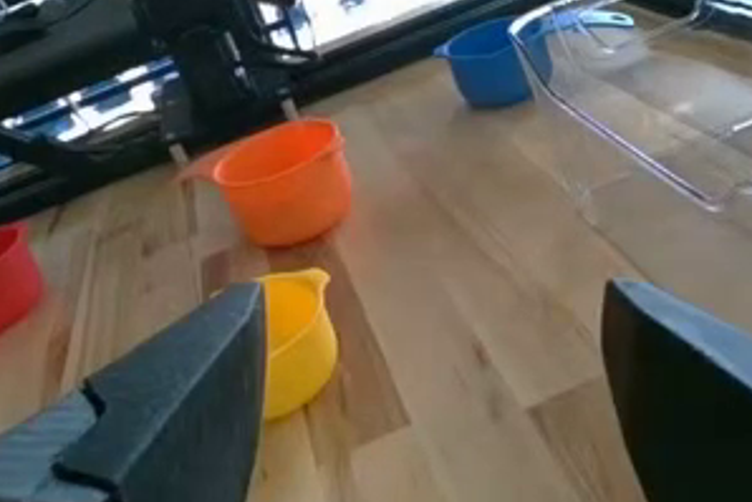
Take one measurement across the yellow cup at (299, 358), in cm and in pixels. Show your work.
Physical span: about 6.5 cm
Edge pixels: (296, 274), (301, 405)
Span in pixels = sqrt((301 - 296)^2 + (405 - 274)^2) = 131 px
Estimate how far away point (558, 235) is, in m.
0.439
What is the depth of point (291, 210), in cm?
50.8
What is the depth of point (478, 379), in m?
0.360
